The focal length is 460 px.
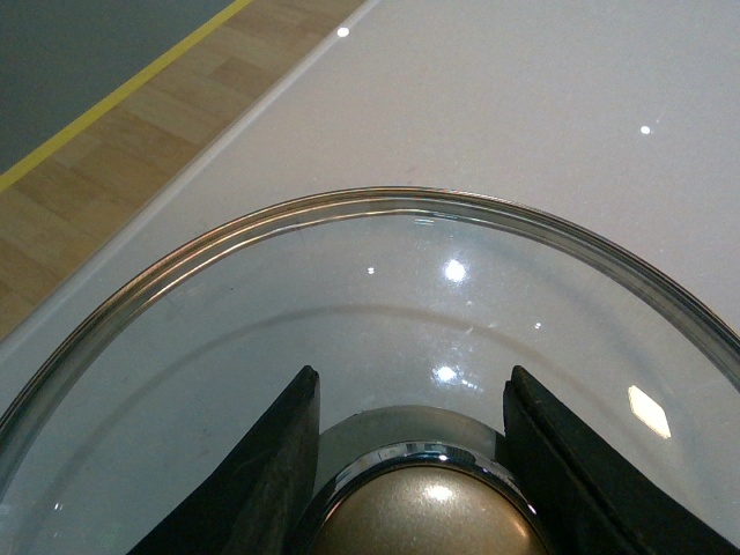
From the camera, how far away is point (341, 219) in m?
0.175

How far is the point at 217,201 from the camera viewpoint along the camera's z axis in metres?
0.222

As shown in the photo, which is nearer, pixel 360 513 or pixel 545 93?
pixel 360 513

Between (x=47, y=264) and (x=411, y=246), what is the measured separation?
1.117 m

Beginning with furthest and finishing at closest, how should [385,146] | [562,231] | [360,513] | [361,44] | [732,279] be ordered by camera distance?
[361,44]
[385,146]
[732,279]
[562,231]
[360,513]

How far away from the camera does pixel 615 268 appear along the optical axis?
0.510 ft

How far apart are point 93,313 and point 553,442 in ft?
0.448

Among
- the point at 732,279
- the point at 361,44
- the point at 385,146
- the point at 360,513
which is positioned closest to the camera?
the point at 360,513

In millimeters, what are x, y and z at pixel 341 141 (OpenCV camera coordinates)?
(-15, -75, 243)

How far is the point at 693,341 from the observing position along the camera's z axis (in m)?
0.141

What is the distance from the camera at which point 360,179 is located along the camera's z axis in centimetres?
22.8

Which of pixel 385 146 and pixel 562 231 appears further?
pixel 385 146

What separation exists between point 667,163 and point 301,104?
7.69 inches

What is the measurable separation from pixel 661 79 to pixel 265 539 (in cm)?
31.6

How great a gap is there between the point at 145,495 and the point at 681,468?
183 mm

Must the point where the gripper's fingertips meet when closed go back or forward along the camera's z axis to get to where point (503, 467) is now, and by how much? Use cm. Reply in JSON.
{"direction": "back", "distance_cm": 2.3}

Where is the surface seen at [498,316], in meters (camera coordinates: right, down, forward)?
(0.051, 0.013, 0.182)

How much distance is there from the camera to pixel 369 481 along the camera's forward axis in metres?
0.076

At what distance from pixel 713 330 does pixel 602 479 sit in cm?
9.7

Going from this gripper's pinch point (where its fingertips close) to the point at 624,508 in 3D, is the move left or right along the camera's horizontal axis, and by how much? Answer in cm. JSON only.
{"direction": "right", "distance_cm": 2.6}

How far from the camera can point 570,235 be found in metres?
0.162

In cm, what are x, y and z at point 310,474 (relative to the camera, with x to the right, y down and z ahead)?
(-1.1, 3.4, 8.3)

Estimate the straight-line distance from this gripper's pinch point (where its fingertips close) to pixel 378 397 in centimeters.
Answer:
7.1

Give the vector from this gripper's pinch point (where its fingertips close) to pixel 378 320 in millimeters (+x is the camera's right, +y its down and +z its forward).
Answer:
(-5, -7, 81)

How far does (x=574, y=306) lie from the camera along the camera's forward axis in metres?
0.183

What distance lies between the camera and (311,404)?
8.4cm

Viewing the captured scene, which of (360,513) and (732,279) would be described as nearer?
(360,513)
